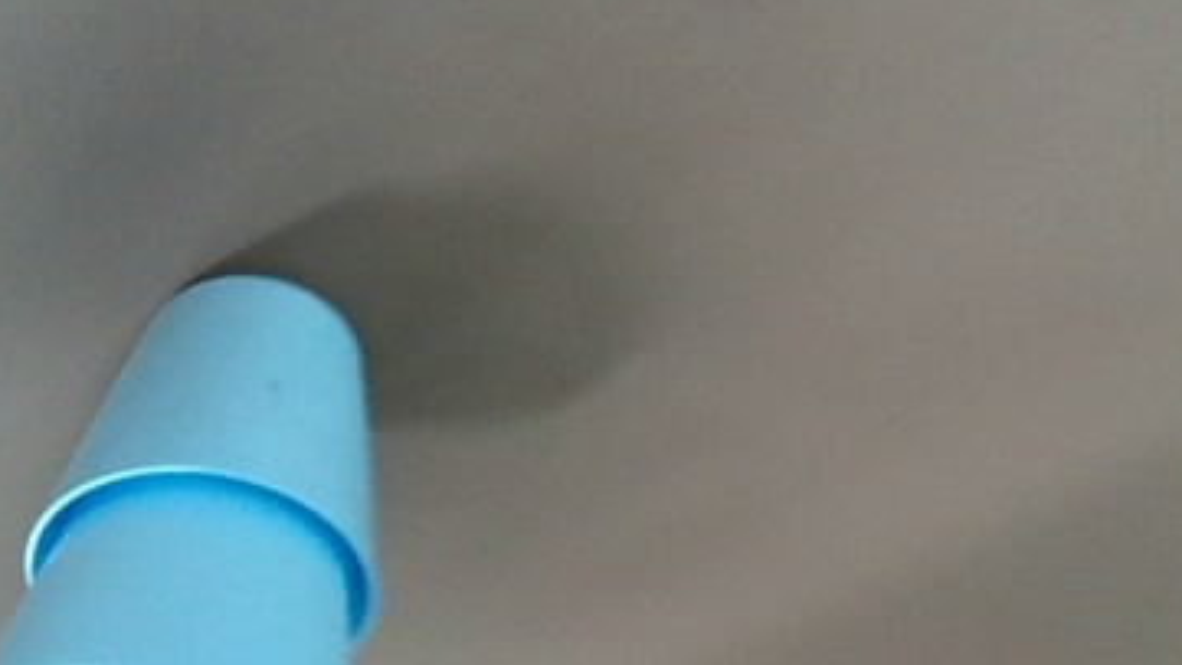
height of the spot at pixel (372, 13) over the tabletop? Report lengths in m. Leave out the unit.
0.00
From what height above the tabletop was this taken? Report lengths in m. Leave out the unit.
0.26
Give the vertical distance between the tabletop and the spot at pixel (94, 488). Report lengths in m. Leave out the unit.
0.09
